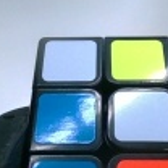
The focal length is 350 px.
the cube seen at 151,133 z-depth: 7 cm
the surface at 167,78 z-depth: 8 cm
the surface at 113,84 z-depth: 8 cm
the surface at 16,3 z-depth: 28 cm
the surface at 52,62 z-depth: 9 cm
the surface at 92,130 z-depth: 8 cm
